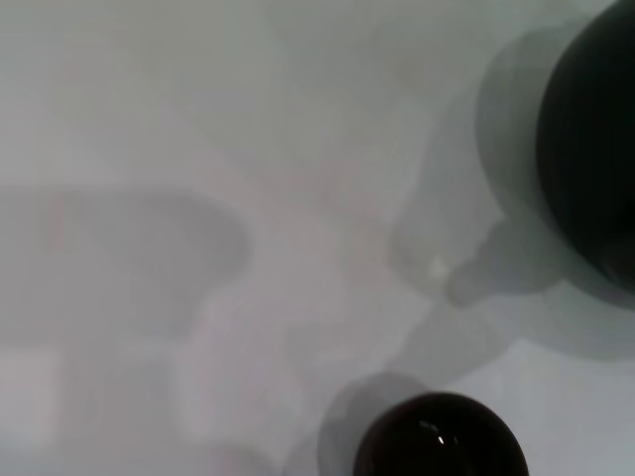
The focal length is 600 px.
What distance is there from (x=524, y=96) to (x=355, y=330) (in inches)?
5.37

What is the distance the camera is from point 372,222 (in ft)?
0.757

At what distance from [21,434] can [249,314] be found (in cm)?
7.7

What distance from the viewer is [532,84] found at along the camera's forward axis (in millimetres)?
274

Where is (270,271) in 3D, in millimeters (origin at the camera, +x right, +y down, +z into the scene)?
(-14, 11, 214)

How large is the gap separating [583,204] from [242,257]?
4.79 inches

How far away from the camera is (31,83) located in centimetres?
21.4

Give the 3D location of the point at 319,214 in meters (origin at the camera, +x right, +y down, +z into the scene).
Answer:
(0.003, -0.010, 0.226)

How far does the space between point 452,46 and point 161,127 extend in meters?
0.135

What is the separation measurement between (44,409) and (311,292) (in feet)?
0.302

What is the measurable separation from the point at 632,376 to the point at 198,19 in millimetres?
221

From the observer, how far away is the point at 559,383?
229mm

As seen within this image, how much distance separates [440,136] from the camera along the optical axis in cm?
25.2

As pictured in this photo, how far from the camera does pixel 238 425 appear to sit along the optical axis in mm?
195

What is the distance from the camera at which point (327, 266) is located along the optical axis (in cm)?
22.0

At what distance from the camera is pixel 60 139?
210mm

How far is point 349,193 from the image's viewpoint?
232 millimetres

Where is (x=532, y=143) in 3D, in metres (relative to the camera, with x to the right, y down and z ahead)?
(0.096, -0.042, 0.263)
